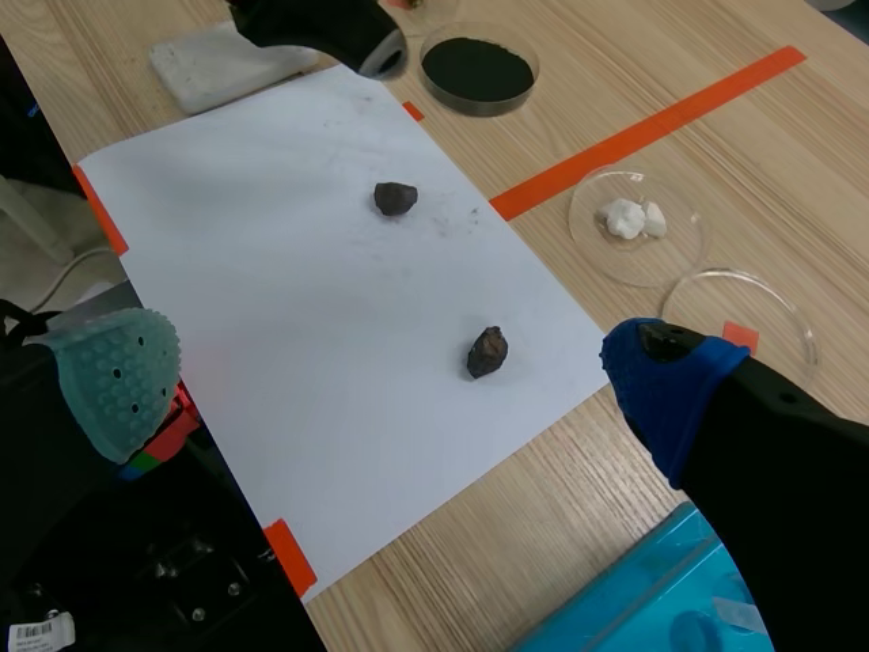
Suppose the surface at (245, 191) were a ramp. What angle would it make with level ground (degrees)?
0 deg.

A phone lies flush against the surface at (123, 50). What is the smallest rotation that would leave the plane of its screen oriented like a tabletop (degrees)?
0 deg.

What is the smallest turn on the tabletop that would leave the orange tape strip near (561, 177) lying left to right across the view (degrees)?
34 deg.

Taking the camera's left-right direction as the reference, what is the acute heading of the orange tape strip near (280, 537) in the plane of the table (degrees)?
55 deg.

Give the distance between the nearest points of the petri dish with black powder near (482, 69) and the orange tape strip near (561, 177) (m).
0.052 metres.

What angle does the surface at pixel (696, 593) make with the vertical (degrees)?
81 deg.

